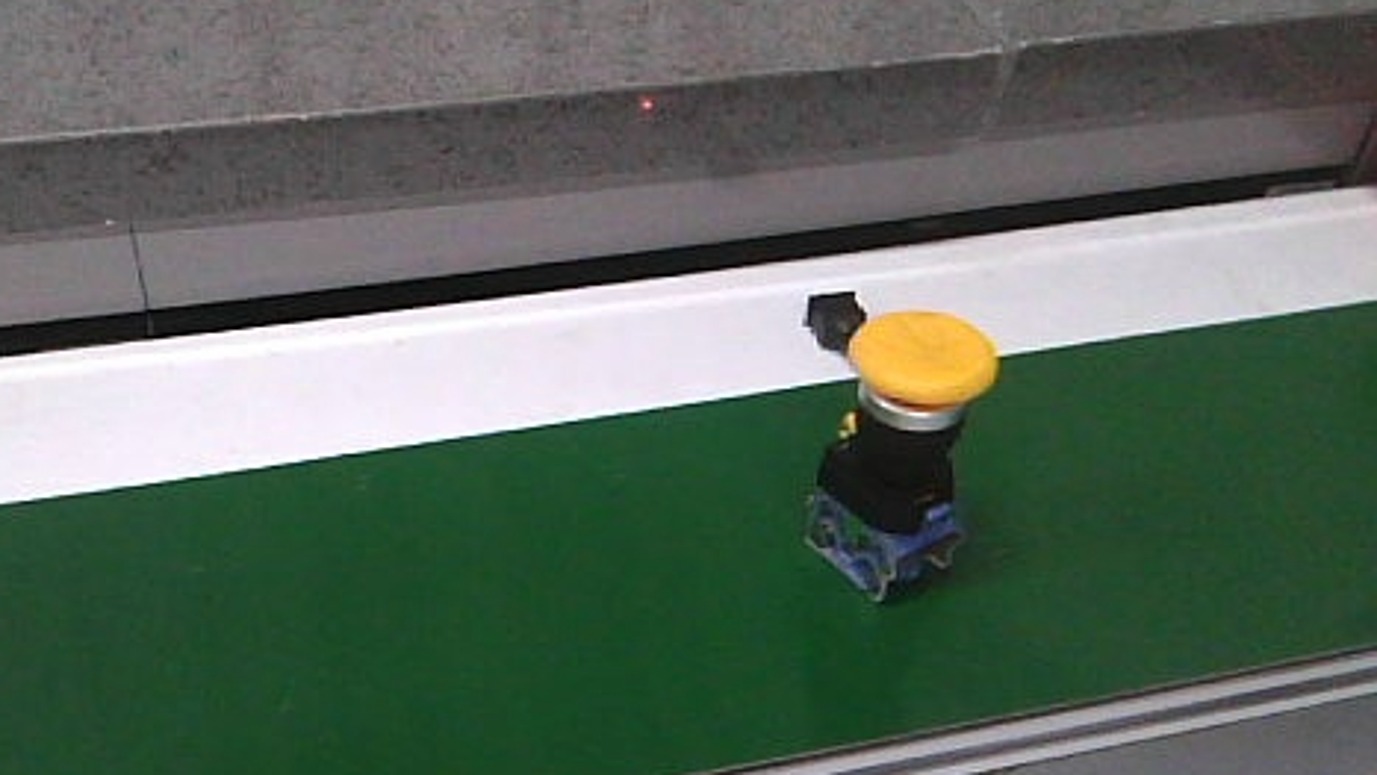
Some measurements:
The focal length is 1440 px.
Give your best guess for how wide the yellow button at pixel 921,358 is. The yellow button at pixel 921,358: about 3.6 centimeters.
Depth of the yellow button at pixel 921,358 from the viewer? The yellow button at pixel 921,358 sits about 37.4 centimeters away.
